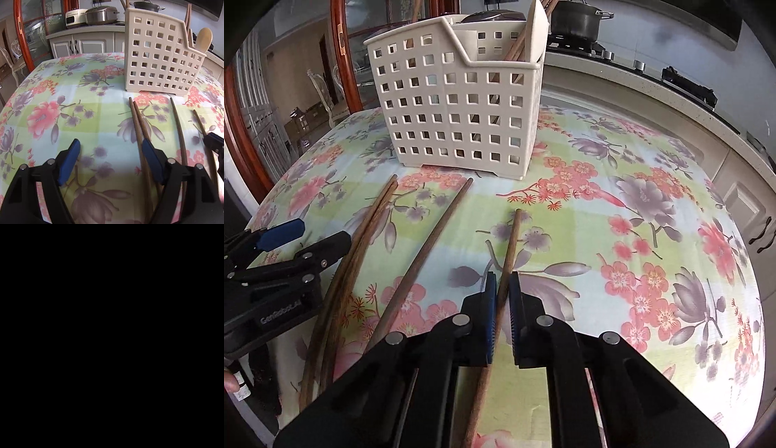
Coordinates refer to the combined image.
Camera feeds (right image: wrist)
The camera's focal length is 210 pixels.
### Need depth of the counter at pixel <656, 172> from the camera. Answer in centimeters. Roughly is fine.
Close to 22 centimeters.

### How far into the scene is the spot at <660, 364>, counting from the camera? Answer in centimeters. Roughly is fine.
9 centimeters or so.

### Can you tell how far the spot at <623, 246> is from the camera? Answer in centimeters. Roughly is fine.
Around 15 centimeters.

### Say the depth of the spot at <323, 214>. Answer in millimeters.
173 millimeters.

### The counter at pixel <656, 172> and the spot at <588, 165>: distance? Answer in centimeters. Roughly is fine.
Roughly 11 centimeters in a straight line.

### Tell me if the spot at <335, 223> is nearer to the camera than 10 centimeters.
Nope.

